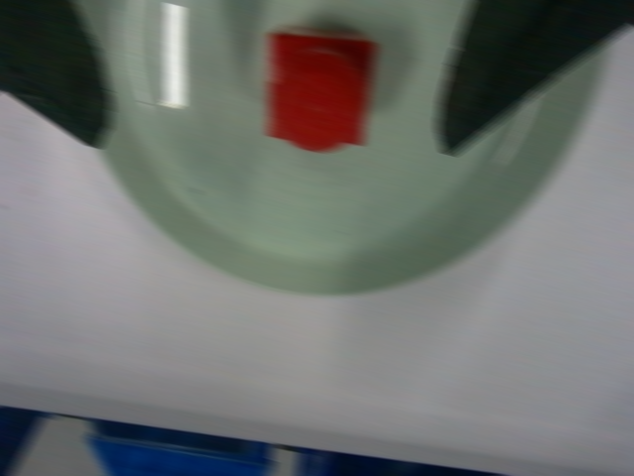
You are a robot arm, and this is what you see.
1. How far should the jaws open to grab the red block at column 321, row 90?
about 2.7 centimeters
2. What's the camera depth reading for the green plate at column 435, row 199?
about 17.0 centimeters
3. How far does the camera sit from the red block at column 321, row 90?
about 9.8 centimeters
